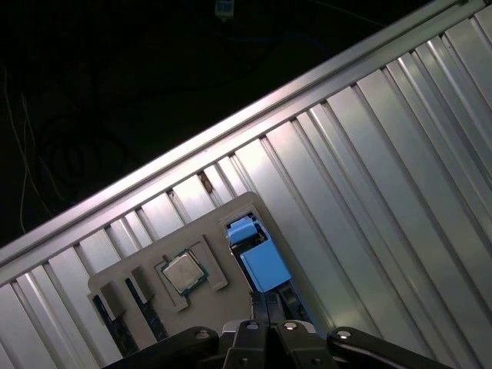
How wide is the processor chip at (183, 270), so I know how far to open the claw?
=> About 35mm
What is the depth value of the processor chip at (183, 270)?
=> About 314mm
